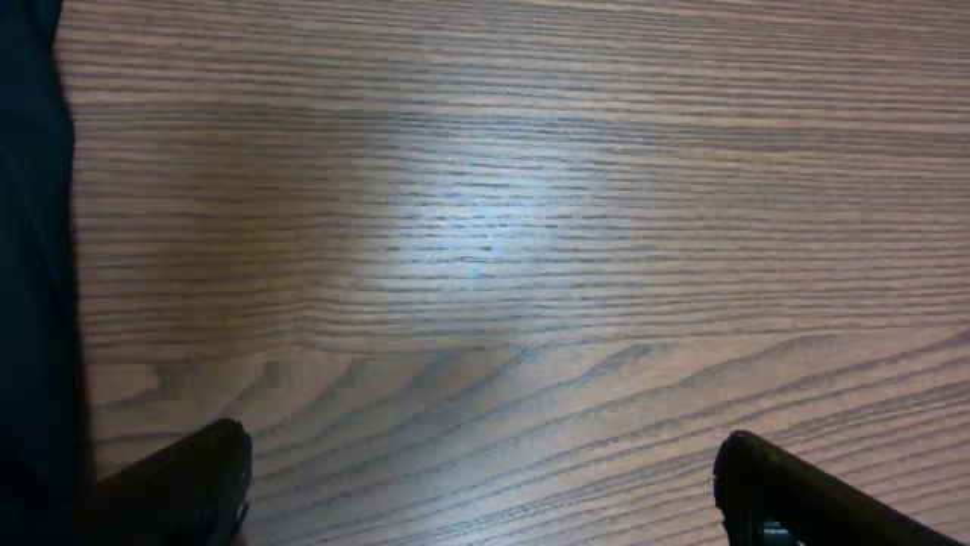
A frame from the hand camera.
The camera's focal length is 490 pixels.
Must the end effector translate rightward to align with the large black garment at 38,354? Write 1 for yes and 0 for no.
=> 0
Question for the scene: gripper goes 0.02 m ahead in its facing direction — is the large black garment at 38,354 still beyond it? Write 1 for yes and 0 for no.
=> 1
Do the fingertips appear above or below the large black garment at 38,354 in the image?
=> below
